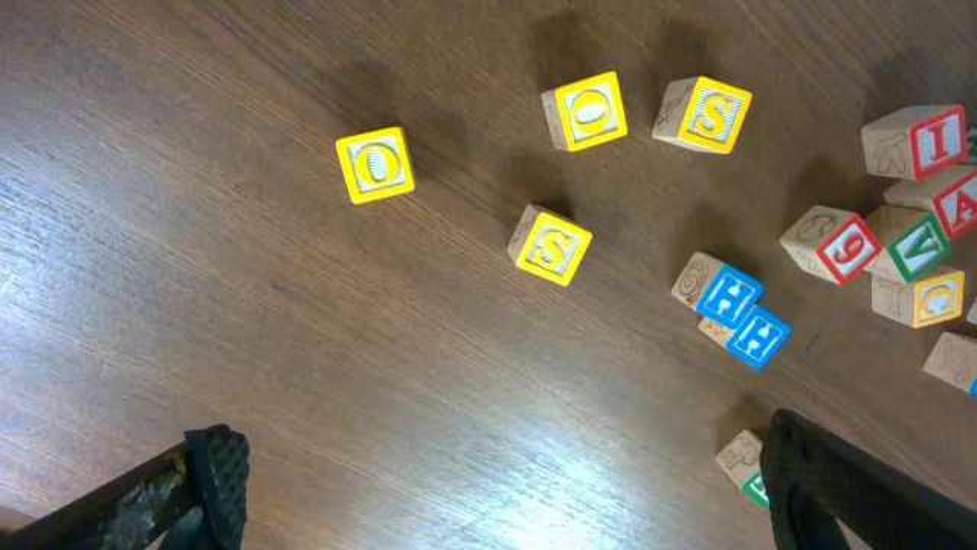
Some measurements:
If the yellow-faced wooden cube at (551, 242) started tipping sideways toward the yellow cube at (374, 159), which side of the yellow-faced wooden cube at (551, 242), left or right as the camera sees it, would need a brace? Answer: Left.
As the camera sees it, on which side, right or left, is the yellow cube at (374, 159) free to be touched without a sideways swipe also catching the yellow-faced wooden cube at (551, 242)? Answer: Left.
